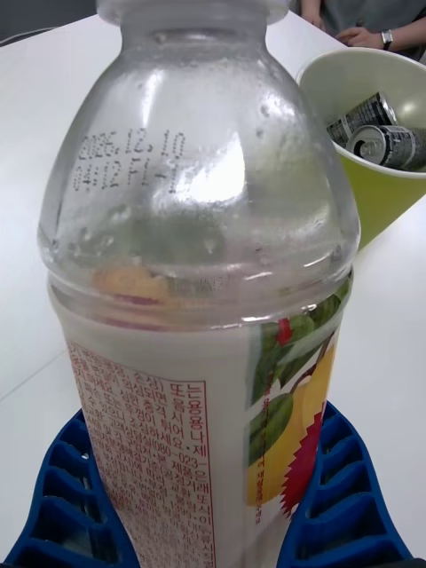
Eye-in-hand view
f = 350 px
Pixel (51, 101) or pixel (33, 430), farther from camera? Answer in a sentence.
In this photo, of pixel (51, 101) and pixel (33, 430), the more distant one is pixel (51, 101).
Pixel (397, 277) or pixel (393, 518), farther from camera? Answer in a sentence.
In this photo, of pixel (397, 277) and pixel (393, 518), the more distant one is pixel (397, 277).
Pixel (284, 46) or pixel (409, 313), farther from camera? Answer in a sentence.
In this photo, of pixel (284, 46) and pixel (409, 313), the more distant one is pixel (284, 46).
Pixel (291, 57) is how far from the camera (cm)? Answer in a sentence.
As far as I can tell, pixel (291, 57) is 79.1 centimetres from the camera.
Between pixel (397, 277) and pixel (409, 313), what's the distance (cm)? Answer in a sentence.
Taking depth into account, pixel (397, 277) and pixel (409, 313) are 6.2 centimetres apart.
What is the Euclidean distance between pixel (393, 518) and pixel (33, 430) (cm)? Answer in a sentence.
The direct distance between pixel (393, 518) and pixel (33, 430) works out to 42.9 centimetres.
